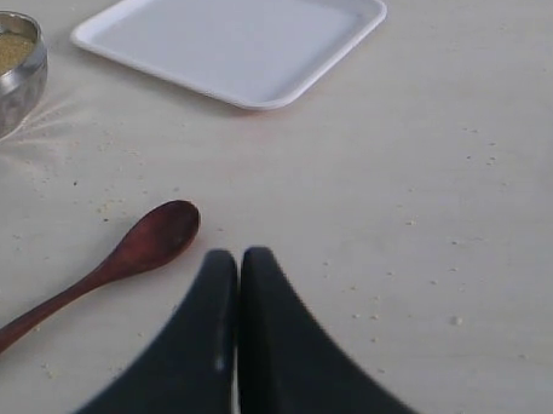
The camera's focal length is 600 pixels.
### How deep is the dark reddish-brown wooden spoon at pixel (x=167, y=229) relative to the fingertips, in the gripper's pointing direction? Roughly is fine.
The dark reddish-brown wooden spoon at pixel (x=167, y=229) is 0.22 metres ahead.

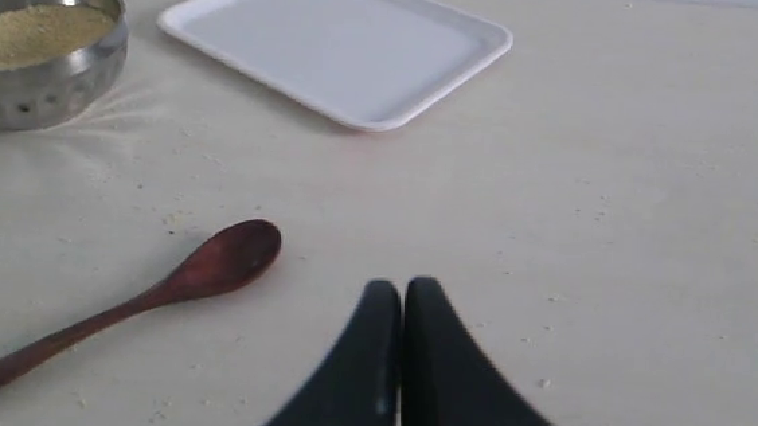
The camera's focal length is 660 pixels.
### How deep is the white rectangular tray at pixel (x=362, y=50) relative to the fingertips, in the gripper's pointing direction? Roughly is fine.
The white rectangular tray at pixel (x=362, y=50) is 0.44 metres ahead.

